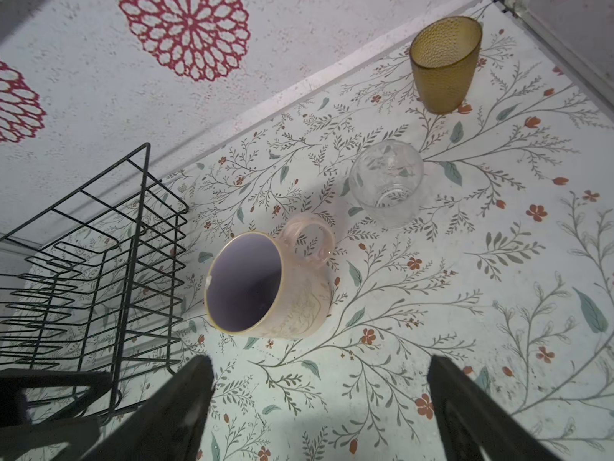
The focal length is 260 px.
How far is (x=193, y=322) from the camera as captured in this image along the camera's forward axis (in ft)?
1.294

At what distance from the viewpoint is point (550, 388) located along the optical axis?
202mm

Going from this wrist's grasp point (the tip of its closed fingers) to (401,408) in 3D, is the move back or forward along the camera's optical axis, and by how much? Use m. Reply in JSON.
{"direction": "forward", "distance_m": 0.148}

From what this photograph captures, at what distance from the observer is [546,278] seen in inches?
8.87

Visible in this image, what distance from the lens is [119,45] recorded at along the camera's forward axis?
40.0cm

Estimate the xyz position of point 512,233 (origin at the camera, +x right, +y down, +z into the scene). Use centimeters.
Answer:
(20.9, 0.3, 24.9)

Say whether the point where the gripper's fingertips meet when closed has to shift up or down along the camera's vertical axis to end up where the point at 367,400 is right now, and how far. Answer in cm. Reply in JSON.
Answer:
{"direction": "down", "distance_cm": 11.2}

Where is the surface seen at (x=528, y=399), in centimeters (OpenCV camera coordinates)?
(18.5, 13.1, 20.5)

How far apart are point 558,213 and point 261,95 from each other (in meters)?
0.479

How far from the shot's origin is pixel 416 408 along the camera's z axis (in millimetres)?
238

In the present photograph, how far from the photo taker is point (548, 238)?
0.234 m

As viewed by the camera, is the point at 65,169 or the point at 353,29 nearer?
the point at 353,29

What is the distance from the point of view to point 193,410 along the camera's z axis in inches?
3.37

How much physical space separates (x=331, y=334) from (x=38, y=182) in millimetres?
698

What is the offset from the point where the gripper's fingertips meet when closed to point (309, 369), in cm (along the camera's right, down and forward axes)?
(0.0, 9.9, 19.9)

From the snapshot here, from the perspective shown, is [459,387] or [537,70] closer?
[459,387]

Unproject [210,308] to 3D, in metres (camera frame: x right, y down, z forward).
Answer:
(-0.087, 0.066, 0.242)

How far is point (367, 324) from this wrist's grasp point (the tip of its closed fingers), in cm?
20.4

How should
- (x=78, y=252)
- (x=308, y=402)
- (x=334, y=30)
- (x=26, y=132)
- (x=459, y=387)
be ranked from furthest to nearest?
1. (x=78, y=252)
2. (x=26, y=132)
3. (x=334, y=30)
4. (x=308, y=402)
5. (x=459, y=387)

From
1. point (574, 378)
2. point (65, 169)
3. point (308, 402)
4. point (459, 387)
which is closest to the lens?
point (459, 387)

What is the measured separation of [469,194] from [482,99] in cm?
12.8

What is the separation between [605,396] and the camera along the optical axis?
0.611ft

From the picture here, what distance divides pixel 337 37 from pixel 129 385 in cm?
61.2

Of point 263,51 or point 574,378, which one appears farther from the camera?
point 263,51

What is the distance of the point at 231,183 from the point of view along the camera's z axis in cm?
46.9

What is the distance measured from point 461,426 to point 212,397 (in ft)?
1.114

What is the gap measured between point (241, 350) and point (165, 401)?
29.2 cm
